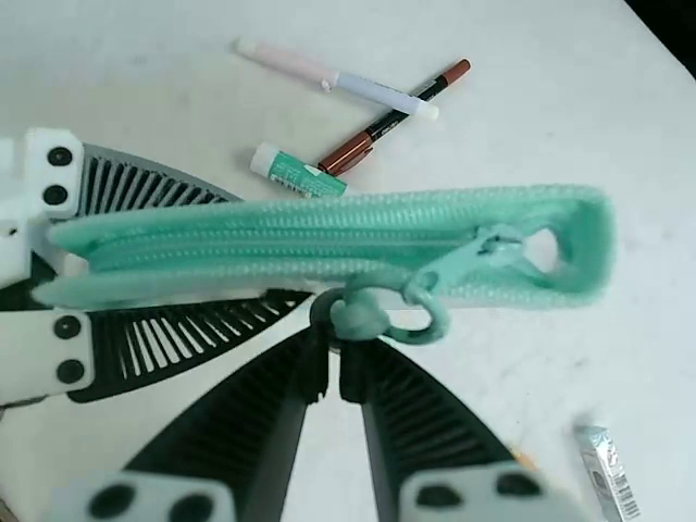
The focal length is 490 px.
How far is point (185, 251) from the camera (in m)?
0.140
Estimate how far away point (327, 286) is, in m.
0.133
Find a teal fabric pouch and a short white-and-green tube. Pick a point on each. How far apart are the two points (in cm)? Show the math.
Teal fabric pouch: at (317, 250), depth ≈ 13.0 cm
Short white-and-green tube: at (296, 173), depth ≈ 30.6 cm
Gap in the image plane ≈ 5.4 cm
Depth gap = 30.6 - 13.0 = 17.6 cm
Straight-line distance = √(gap in the image plane² + depth gap²) = √(5.4² + 17.6²) = 18.4 cm
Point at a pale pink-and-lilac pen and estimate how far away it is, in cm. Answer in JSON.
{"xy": [332, 79], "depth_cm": 32.8}
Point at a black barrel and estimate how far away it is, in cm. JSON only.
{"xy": [397, 119], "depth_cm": 33.7}
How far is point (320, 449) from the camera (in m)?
0.307
